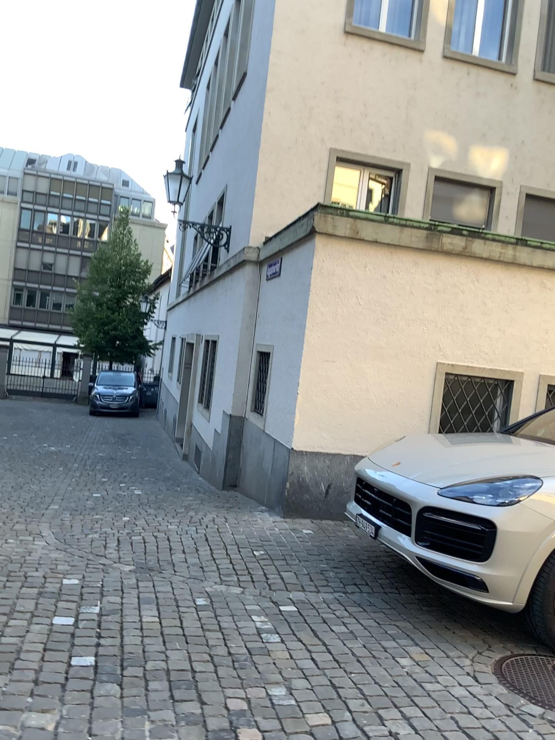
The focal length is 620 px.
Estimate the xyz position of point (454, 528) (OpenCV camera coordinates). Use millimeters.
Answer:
(1055, 994, 3660)

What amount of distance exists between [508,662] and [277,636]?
1.28 m

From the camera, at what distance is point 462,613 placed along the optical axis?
4059 millimetres

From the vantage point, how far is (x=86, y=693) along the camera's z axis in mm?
2645

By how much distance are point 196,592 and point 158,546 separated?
1049 mm

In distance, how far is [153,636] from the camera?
10.9 feet

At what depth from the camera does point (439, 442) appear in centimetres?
464

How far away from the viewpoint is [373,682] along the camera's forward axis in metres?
3.00

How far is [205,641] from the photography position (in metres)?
3.31

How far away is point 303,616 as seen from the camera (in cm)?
381

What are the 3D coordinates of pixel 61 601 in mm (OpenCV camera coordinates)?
(-1283, 1423, 3658)

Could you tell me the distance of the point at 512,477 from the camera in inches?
151

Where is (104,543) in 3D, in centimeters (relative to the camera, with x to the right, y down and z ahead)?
(-138, 145, 493)

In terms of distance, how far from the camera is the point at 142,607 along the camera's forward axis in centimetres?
369
